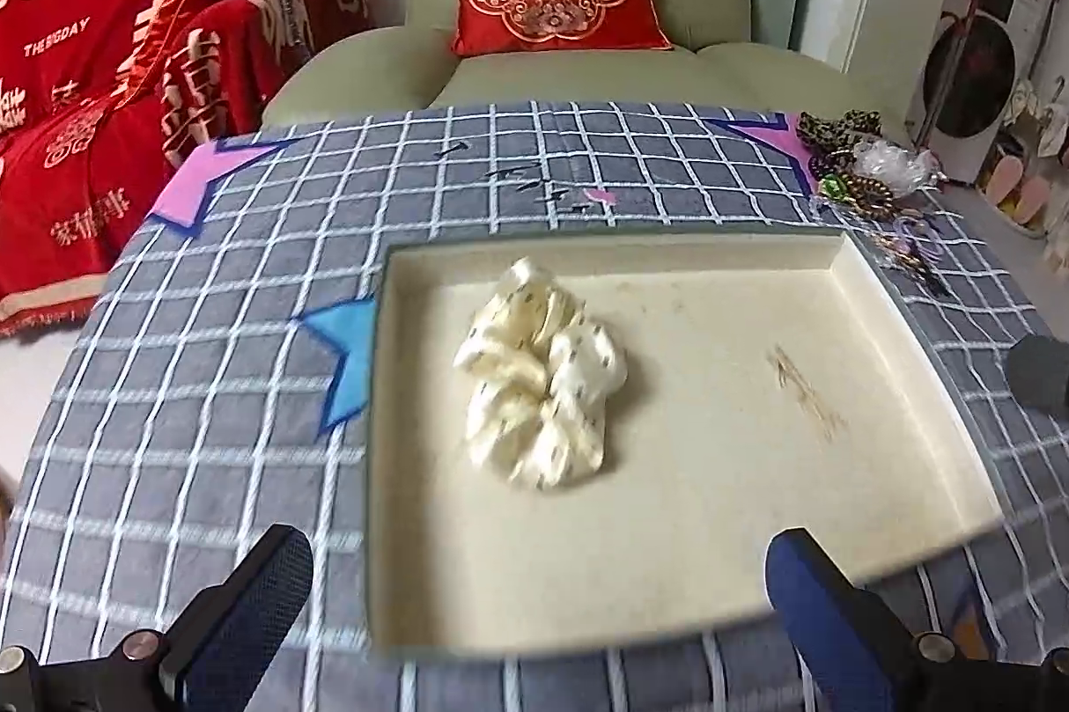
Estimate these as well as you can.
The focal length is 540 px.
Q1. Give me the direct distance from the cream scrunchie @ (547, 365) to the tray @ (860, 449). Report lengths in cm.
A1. 16.7

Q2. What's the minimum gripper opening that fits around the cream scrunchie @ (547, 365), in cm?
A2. 7.0

